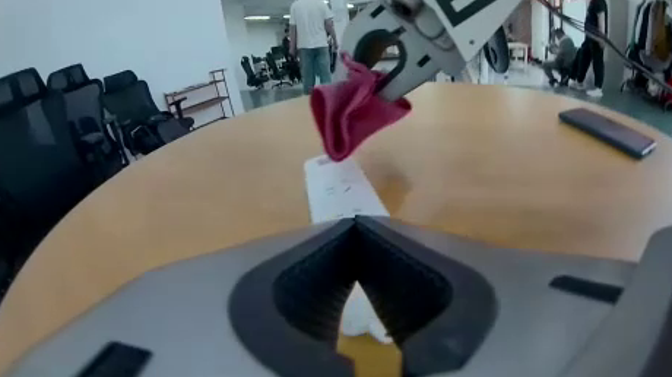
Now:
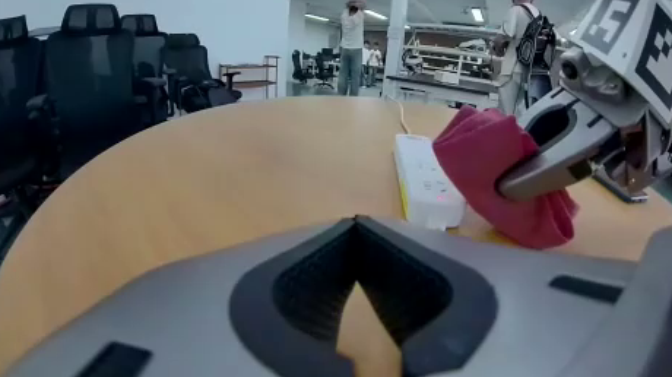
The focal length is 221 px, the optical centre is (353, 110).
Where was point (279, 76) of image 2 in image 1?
[230, 89]
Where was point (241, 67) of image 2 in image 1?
[187, 91]
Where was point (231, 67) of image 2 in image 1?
[177, 94]
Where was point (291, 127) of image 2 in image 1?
[218, 168]
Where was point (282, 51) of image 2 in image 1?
[227, 62]
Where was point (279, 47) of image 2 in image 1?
[223, 58]
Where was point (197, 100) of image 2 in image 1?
[149, 139]
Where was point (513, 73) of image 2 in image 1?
hidden
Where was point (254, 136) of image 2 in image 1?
[173, 196]
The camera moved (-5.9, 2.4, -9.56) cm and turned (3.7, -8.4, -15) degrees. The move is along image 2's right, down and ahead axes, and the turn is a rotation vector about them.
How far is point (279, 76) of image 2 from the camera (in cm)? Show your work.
Same point in image 1: (230, 89)
Lens distortion: too large to triangulate
Estimated depth ≈ 310.8 cm
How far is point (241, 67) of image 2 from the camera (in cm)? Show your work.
Same point in image 1: (187, 91)
Lens distortion: too large to triangulate
Estimated depth ≈ 246.5 cm
